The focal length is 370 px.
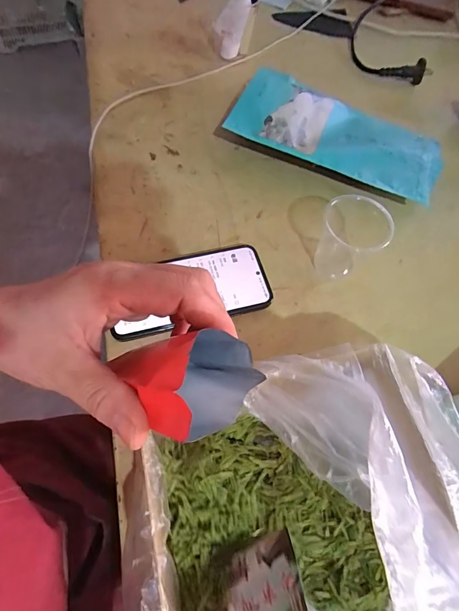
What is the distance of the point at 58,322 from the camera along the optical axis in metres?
0.19

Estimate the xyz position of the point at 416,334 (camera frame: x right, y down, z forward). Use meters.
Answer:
(0.195, 0.031, 0.387)

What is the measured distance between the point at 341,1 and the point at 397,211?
0.46 metres

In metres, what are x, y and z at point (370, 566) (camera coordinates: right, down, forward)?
(0.102, 0.189, 0.269)

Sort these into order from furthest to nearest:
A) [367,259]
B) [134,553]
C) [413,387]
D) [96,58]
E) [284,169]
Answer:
1. [96,58]
2. [284,169]
3. [367,259]
4. [413,387]
5. [134,553]

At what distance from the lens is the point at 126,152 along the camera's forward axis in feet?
1.53

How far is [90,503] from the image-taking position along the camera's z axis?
0.38 metres

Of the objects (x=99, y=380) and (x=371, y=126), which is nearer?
(x=99, y=380)

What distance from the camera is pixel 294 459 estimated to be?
0.29m

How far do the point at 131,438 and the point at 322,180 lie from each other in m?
0.41

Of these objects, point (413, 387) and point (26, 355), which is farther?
point (413, 387)

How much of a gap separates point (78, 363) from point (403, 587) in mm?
179

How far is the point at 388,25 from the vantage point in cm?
65.0

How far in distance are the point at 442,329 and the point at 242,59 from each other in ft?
1.59

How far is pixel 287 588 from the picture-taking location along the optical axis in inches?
9.31

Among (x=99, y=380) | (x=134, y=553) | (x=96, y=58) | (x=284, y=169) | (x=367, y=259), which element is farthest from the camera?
(x=96, y=58)

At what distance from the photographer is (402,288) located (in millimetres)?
419

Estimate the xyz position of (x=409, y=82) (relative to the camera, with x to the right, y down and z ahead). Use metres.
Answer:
(0.276, -0.342, 0.570)

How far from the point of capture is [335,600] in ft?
0.86

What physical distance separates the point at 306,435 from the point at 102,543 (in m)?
0.23

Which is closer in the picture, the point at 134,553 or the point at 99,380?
the point at 99,380

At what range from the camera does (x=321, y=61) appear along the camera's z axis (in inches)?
24.32

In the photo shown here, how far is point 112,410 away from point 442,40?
81.2 cm
